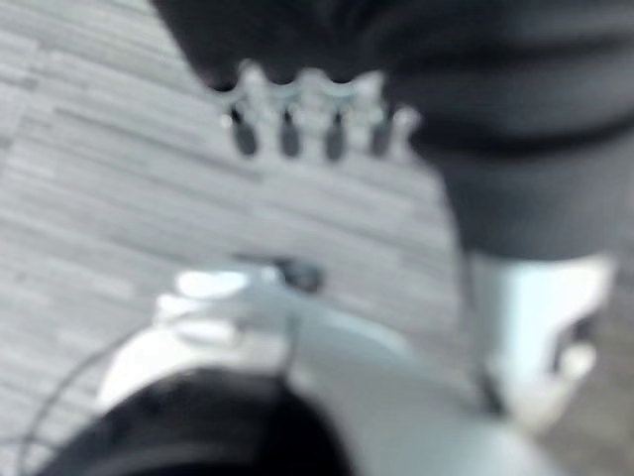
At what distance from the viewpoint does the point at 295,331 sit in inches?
4.73

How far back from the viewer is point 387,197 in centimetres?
58.5

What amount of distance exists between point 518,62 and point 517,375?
0.129 metres

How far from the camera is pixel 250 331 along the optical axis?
0.107m

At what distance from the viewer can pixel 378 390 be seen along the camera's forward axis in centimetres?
11.7

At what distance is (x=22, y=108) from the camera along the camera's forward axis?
554 mm

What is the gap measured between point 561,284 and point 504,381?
56 millimetres

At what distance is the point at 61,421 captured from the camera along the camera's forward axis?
572 millimetres

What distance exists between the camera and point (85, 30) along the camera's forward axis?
0.557 meters

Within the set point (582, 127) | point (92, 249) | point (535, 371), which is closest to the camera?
point (582, 127)

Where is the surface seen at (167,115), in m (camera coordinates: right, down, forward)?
(-0.283, -0.255, 0.566)

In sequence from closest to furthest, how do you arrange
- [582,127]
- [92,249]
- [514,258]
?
[582,127] → [514,258] → [92,249]

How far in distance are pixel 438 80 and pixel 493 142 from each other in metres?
0.019

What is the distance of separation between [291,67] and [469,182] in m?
0.056

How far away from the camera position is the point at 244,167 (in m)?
0.573

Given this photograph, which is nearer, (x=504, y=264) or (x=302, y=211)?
(x=504, y=264)

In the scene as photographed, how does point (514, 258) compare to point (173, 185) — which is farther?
point (173, 185)

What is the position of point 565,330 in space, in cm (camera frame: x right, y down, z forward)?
(9.9, 3.1, 12.8)

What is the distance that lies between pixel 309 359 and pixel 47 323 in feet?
2.247

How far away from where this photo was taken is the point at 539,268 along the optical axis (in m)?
0.110

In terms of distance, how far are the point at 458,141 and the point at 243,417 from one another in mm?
84

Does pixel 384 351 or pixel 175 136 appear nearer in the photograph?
pixel 384 351

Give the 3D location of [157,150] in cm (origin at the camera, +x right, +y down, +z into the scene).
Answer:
(-30.4, -19.2, 56.6)
